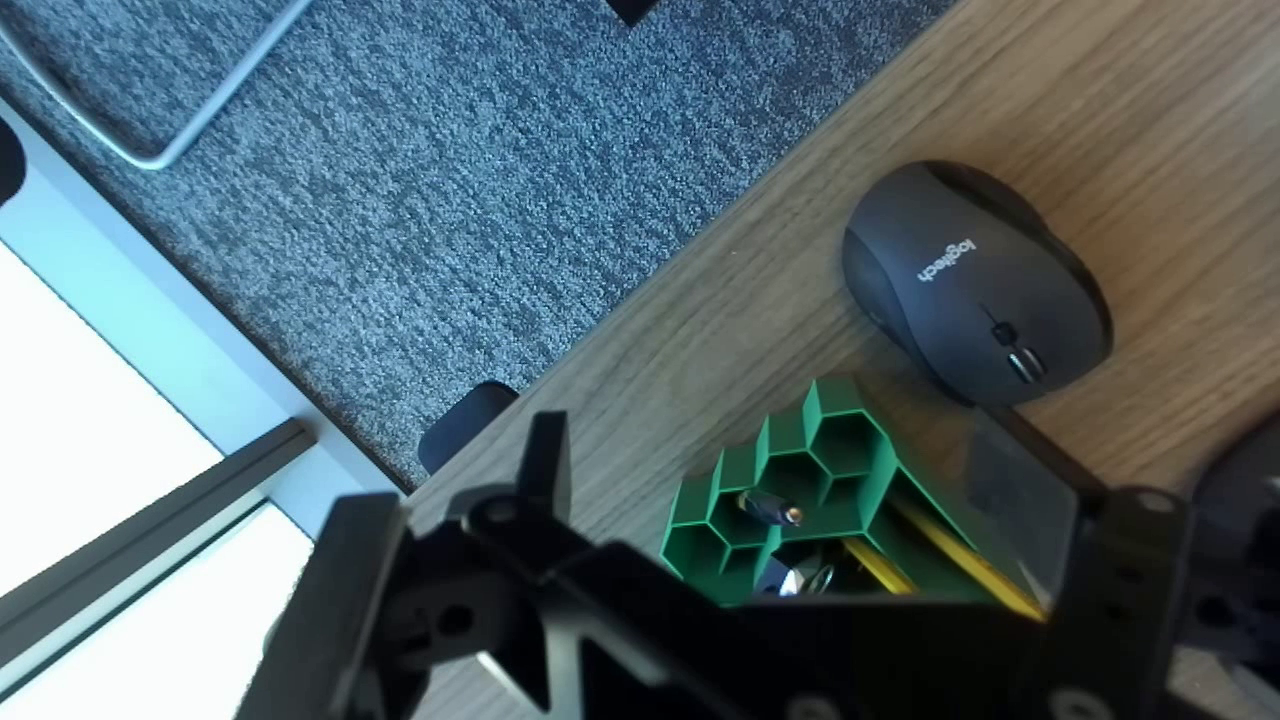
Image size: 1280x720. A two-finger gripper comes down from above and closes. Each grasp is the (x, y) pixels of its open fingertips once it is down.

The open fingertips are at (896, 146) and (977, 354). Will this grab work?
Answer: No

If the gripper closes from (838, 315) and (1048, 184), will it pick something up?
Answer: Yes

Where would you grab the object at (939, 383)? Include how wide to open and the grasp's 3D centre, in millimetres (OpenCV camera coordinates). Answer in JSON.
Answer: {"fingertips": [[840, 319], [1056, 196]], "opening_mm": 87, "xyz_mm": [115, -37, 277]}

